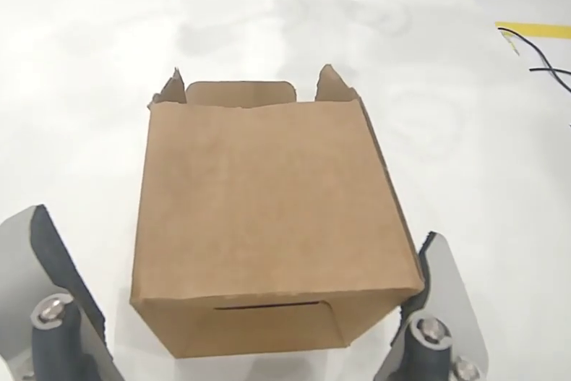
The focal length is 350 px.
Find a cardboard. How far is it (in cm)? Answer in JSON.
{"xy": [272, 236], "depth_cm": 9.5}
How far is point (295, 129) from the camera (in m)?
0.109
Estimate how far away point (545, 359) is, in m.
0.158
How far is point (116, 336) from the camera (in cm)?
16.3
